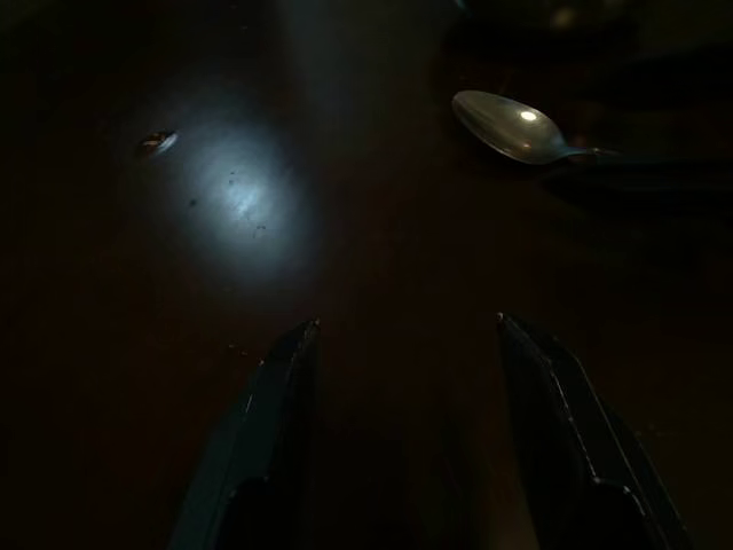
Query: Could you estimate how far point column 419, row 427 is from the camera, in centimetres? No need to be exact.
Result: 13cm from the camera.
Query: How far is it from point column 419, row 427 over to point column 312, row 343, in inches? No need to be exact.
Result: 2in
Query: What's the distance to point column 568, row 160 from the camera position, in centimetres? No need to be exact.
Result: Estimated at 21cm.
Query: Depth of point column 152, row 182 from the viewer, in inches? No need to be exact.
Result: 10in.
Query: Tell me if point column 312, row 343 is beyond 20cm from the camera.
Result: No
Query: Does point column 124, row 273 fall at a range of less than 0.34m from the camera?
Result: Yes
